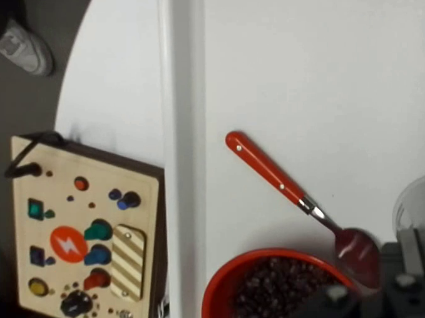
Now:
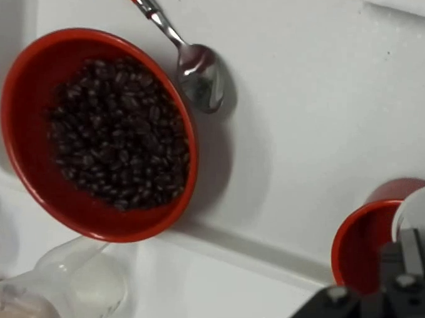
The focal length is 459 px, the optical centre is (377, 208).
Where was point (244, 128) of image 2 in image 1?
hidden
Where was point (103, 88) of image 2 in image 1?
[278, 276]
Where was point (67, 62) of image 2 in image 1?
[247, 262]
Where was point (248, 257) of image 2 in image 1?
out of view
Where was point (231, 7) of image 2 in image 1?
[381, 197]
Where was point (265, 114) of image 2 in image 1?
hidden
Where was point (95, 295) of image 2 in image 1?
out of view
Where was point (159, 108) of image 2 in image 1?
hidden
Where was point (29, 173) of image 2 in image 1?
out of view
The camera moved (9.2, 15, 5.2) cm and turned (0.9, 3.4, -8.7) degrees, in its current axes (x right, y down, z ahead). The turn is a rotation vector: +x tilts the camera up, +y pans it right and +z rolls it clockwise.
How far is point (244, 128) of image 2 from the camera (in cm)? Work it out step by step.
Same point in image 1: hidden, so can't triangulate
Depth ≈ 38.3 cm
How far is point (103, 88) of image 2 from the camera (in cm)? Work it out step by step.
Same point in image 1: (278, 276)
Lens distortion: small
With the camera's turn undone = (278, 276) rotated by (-0.9, -3.4, 8.7) degrees = (239, 266)
Shift in y = 266 - 88 = 178 px
Pixels from centre = 266 - 208 = 58 px
Depth = (focal length × move down - pixels from centre × move ahead) / shift = (459 × 15 - 58 × 5.2) / 178 = (6885 - 301.6) / 178 = 6583.4 / 178 = 37.0 cm
